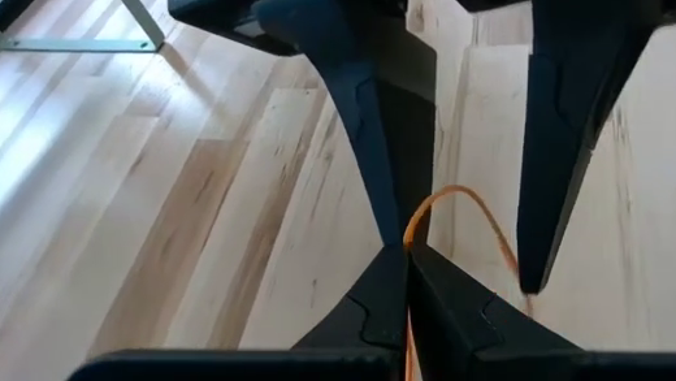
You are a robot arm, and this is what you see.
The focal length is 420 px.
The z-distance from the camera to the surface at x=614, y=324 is 6.8 inches.
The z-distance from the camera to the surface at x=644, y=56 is 9.5 inches.
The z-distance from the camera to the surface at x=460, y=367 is 2.4 inches.
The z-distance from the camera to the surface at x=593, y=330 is 6.8 inches.
